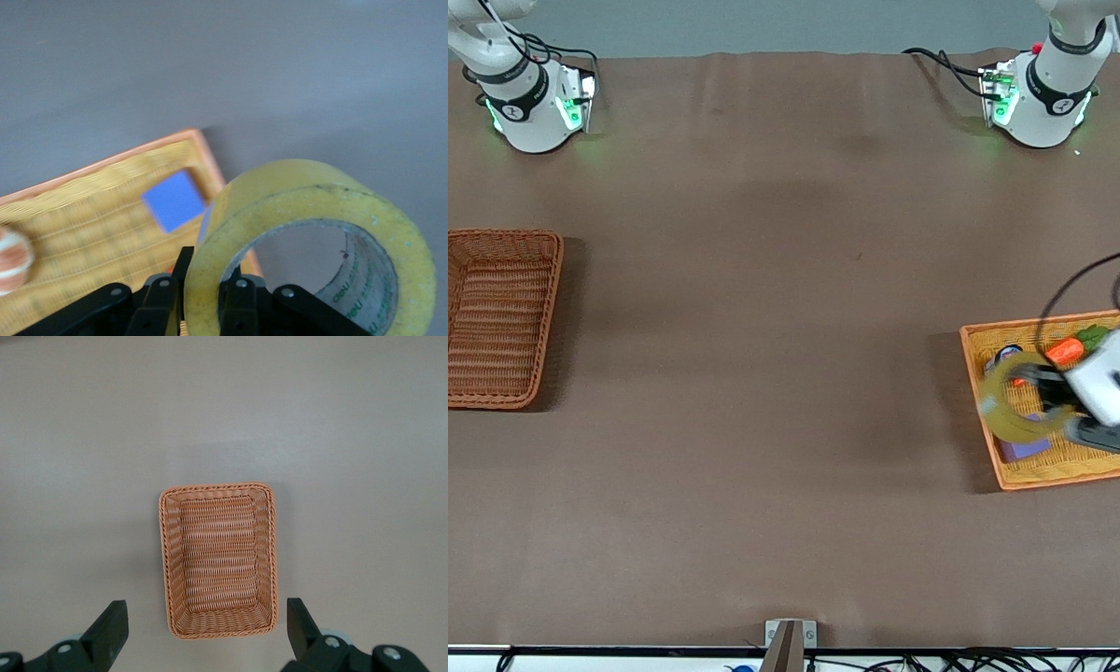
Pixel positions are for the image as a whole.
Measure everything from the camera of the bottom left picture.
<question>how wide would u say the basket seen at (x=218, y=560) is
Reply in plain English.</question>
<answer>Probably around 9.4 in.</answer>
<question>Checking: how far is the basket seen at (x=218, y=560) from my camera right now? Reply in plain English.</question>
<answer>It's roughly 25.0 in from the lens.</answer>
